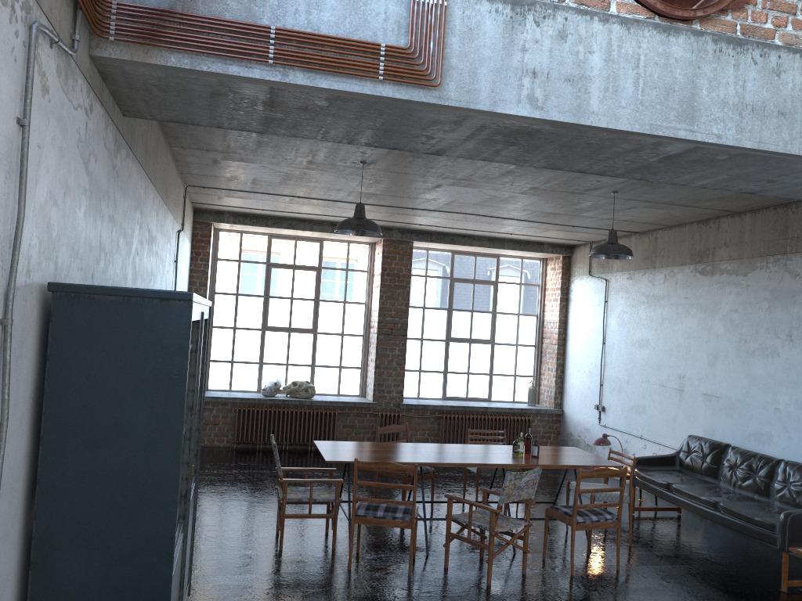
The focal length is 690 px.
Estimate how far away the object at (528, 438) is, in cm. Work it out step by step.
Opposite edges: (528, 425), (527, 456)
Real span ≈ 33.2 cm
Span in pixels = sqrt((528 - 527)^2 + (456 - 425)^2) = 31 px
Distance = focal length * real span / span in pixels = 690 * 33.2 / 31 = 739.0 cm
